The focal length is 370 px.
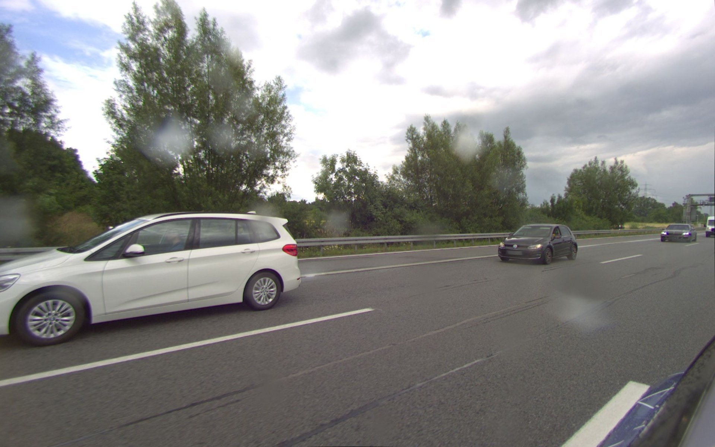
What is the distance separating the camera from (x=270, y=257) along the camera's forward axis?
628 cm

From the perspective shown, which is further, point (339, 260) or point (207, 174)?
point (207, 174)

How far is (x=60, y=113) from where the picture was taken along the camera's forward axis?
1406cm

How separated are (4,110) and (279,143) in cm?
1050

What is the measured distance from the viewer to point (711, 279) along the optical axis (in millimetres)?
9721

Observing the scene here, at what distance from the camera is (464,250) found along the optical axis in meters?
18.6

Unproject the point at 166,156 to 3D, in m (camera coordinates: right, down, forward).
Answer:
(-6.89, -2.23, 13.67)

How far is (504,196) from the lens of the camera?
31369 millimetres

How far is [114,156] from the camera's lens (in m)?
14.2

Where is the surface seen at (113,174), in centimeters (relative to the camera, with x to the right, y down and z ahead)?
(-1542, -276, 2382)

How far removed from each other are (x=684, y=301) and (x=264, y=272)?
7.76 m

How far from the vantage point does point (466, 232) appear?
92.9 feet

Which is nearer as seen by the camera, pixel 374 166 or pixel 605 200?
pixel 374 166

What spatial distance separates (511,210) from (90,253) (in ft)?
109

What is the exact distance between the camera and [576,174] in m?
52.5

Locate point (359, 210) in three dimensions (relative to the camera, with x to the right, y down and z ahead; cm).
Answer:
(42, -57, 2414)

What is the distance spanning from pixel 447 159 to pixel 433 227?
5.20 m

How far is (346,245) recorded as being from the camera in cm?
2084

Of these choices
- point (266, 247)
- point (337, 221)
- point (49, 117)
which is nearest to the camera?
point (266, 247)

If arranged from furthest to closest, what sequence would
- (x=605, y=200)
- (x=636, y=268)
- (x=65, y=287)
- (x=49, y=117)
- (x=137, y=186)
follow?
(x=605, y=200), (x=137, y=186), (x=49, y=117), (x=636, y=268), (x=65, y=287)

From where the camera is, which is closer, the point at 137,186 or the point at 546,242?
the point at 546,242

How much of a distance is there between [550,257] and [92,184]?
27053 mm

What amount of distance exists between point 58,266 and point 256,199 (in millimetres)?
11845
